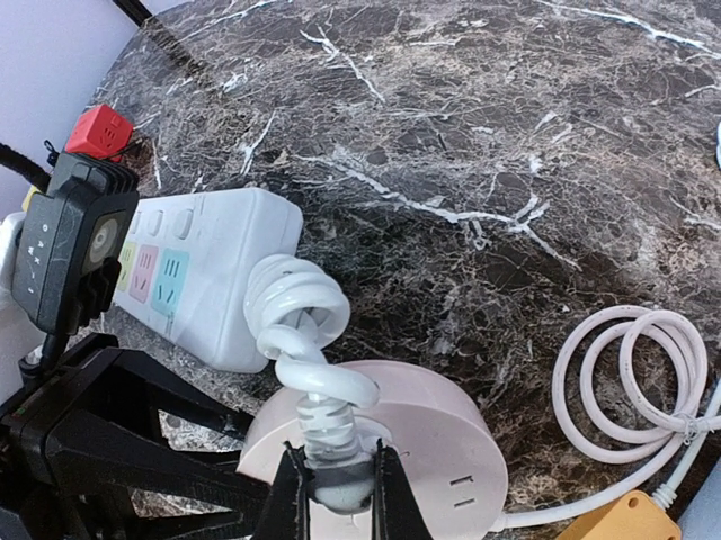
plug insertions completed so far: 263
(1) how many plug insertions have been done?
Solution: 263 plug insertions have been done so far.
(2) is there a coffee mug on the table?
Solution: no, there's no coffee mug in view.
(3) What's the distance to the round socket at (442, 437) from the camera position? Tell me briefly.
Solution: Around 109mm.
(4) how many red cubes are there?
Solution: just one
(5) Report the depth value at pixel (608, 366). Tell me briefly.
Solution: About 181mm.
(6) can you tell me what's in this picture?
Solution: a black gripper is holding a coiled white cord over a round socket on a dark marbled surface, with a white power strip, a red cube and another looped white cord nearby.
